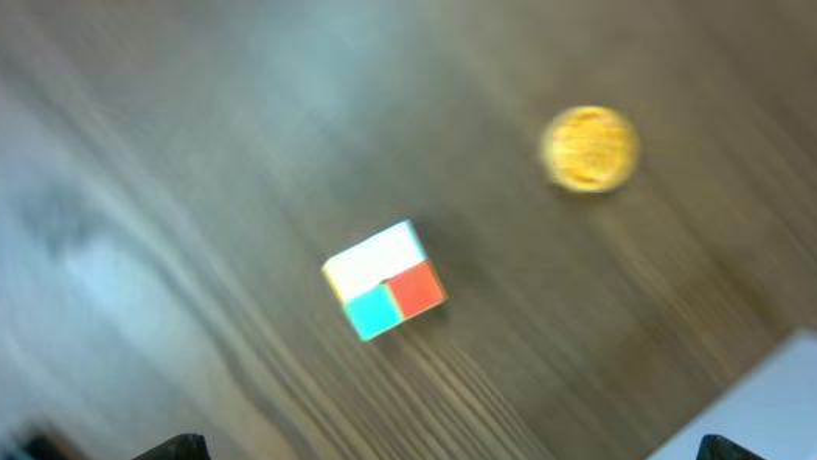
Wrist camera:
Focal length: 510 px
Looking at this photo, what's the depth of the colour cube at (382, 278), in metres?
0.276 metres
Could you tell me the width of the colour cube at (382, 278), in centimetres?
5.2 centimetres
